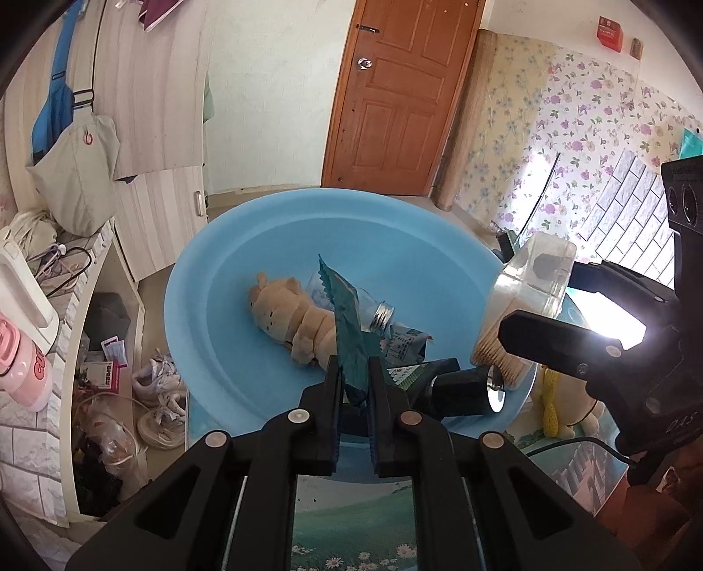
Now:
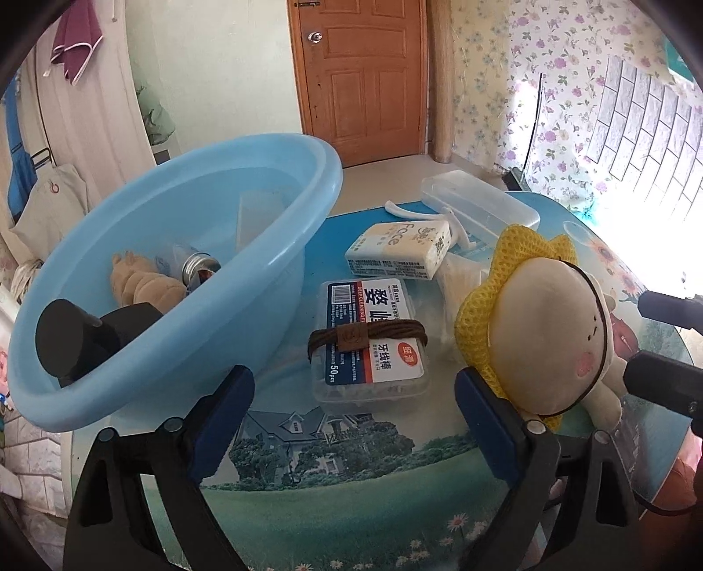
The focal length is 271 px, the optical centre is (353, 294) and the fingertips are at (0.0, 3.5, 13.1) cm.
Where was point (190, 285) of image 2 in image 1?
[395, 338]
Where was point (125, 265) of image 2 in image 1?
[289, 291]
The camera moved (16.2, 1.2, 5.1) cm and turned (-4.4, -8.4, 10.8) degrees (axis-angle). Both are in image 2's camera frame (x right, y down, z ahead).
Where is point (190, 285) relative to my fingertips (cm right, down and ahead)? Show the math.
Same point in image 1: (395, 338)
Lens distortion: too large to triangulate
Estimated depth ~ 15.5 cm
Right of the camera ~ -10.7 cm
Down from the camera ~ -0.6 cm
From the fingertips = (right, down, depth) - fingertips = (-10.7, -0.6, 15.5) - (0.0, 3.5, 13.1) = (-10.7, -4.1, 2.4) cm
Would the fingertips close on that exact spot? no
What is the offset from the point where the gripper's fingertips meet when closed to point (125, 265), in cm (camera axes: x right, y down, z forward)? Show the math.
Same point in image 1: (289, 291)
Lens distortion: too large to triangulate
Estimated depth ~ 15.7 cm
Right of the camera ~ -18.0 cm
Down from the camera ~ -2.3 cm
From the fingertips = (right, down, depth) - fingertips = (-18.0, -2.3, 15.7) - (0.0, 3.5, 13.1) = (-18.0, -5.8, 2.6) cm
Would the fingertips close on that exact spot? no
